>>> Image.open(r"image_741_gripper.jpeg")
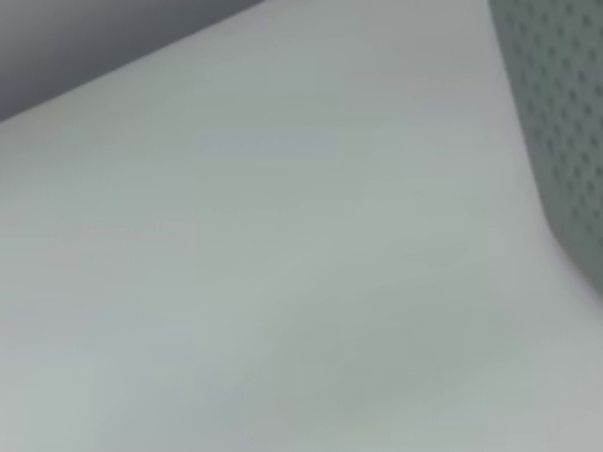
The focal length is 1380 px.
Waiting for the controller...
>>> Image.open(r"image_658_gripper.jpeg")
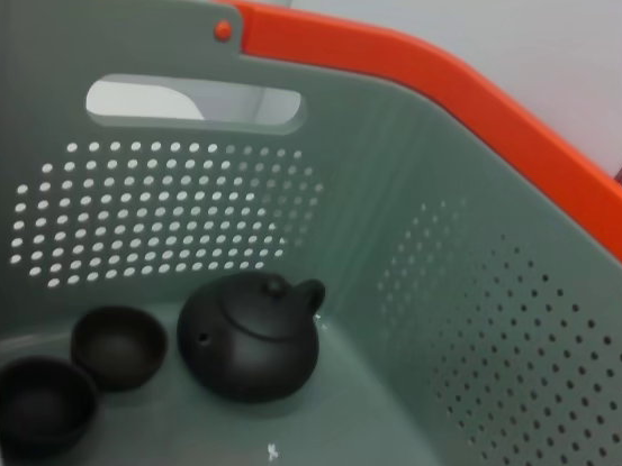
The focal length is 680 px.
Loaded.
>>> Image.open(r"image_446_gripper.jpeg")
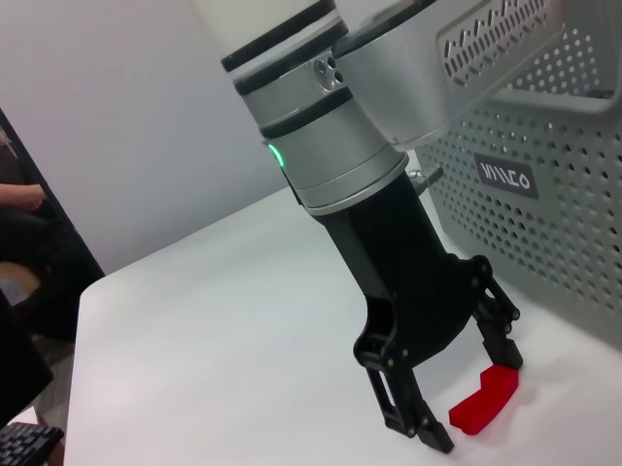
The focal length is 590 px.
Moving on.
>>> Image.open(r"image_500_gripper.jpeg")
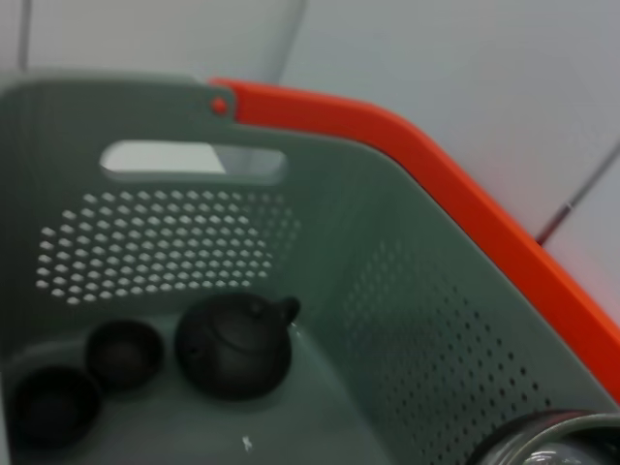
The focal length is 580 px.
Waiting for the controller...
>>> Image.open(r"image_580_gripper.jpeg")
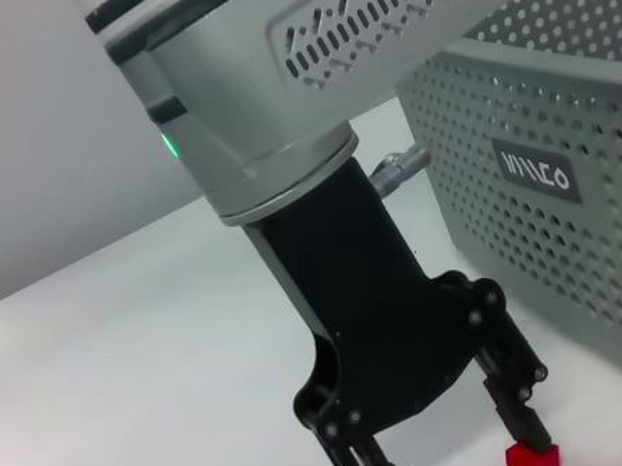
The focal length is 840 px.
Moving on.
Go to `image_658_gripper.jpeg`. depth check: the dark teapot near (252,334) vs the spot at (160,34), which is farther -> Farther: the dark teapot near (252,334)
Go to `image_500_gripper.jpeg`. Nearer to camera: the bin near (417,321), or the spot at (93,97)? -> The spot at (93,97) is nearer the lens.
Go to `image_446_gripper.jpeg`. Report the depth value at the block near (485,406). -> It's 13.1 inches away.
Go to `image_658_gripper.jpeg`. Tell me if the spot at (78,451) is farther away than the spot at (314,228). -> No.
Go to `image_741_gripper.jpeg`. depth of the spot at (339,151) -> I'd estimate 23.3 inches.
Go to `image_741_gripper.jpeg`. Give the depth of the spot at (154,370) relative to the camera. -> About 19.8 inches.
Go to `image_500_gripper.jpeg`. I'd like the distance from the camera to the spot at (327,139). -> I'd say 14.4 inches.
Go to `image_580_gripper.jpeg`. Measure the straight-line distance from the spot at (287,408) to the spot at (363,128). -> Just about 14.7 inches.
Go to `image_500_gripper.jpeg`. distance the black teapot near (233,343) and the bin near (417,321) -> Best guess: 4.6 inches.
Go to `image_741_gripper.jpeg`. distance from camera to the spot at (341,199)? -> Somewhere near 22.1 inches.
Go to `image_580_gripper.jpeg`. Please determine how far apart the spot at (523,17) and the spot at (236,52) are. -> 13.4 inches or so.
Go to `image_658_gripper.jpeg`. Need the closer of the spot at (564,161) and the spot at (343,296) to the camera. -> The spot at (564,161) is the nearer one.
